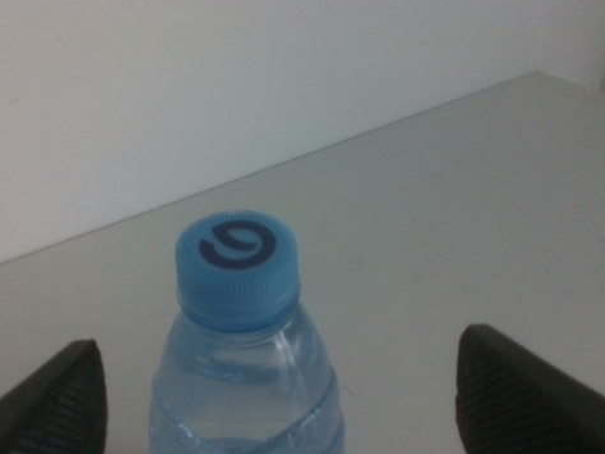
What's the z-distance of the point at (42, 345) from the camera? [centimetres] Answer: 33.6 cm.
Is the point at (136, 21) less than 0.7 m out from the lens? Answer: Yes.
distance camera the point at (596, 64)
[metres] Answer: 0.749 m.
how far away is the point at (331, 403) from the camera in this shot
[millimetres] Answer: 310 mm.
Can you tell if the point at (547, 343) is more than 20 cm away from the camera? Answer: Yes.
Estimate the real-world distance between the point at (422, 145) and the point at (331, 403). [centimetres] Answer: 30.5 cm.
